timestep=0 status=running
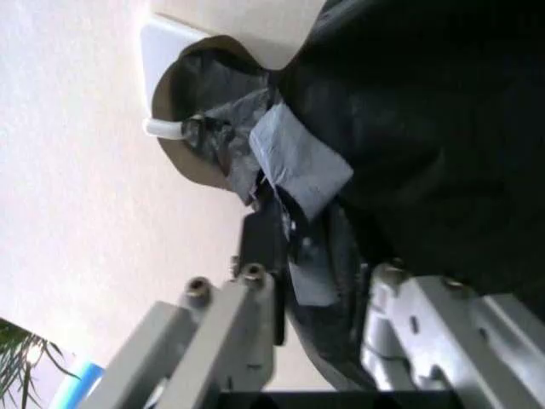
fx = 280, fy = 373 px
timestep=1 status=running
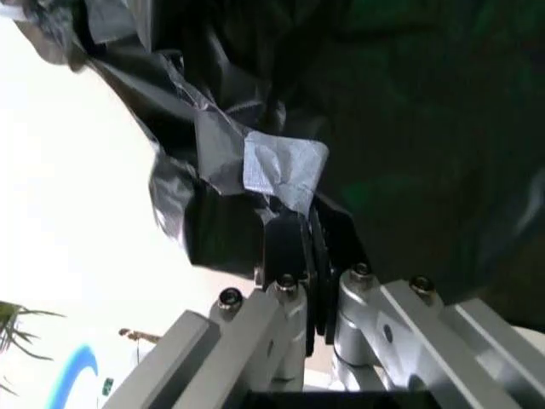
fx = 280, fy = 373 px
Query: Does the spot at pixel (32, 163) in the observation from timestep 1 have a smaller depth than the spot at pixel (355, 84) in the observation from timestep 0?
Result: No
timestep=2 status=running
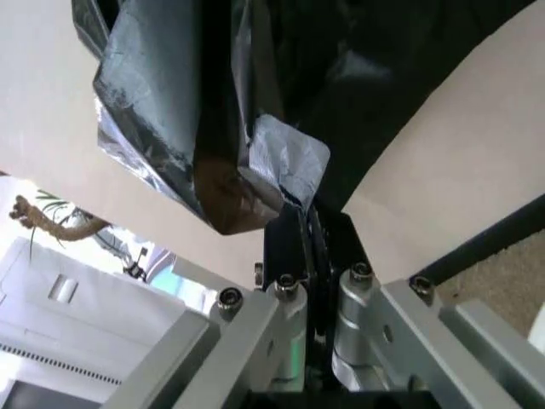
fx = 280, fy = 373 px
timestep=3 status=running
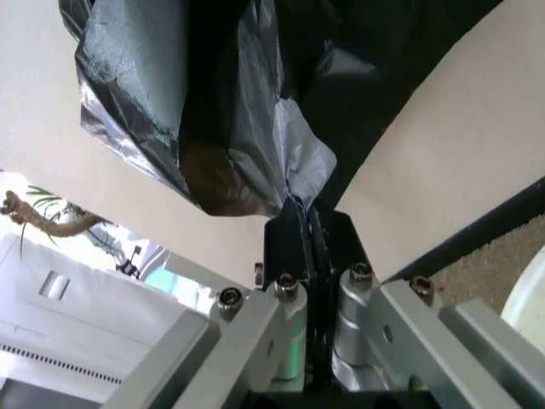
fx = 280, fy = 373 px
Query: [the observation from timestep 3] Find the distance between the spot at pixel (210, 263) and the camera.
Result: Approximately 691 mm
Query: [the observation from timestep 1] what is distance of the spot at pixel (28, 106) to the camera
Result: Approximately 286 mm
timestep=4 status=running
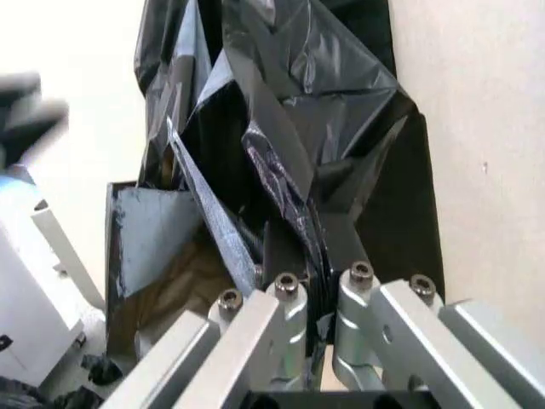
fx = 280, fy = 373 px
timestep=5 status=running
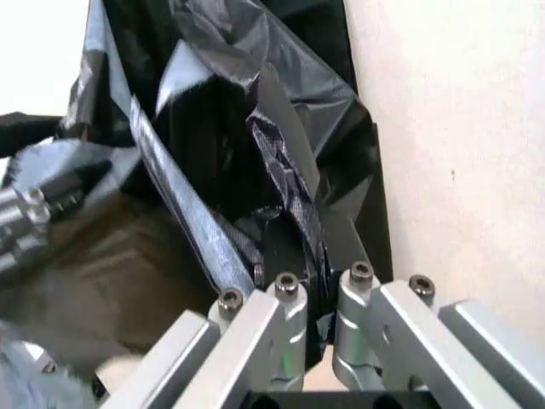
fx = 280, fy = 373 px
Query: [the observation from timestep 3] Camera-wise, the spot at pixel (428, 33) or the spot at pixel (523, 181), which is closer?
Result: The spot at pixel (428, 33)
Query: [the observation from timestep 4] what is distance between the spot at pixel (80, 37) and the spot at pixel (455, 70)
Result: Approximately 509 mm
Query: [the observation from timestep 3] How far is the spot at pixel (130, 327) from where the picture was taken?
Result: Approximately 1124 mm
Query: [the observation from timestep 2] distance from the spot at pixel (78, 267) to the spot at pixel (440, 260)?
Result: Approximately 1241 mm
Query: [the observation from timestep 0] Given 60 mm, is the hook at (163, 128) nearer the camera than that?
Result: No
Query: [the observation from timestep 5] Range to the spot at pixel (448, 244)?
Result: Approximately 347 mm
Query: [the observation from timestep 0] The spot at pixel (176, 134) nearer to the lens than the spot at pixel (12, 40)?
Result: Yes
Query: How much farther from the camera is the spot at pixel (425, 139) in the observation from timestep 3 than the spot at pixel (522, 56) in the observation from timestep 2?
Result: 93 mm
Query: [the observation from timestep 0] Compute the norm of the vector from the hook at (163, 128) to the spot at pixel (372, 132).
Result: Approximately 103 mm
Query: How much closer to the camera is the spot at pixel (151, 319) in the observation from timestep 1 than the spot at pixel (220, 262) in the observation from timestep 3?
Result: 138 mm
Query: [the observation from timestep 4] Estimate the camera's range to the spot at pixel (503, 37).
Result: Approximately 279 mm
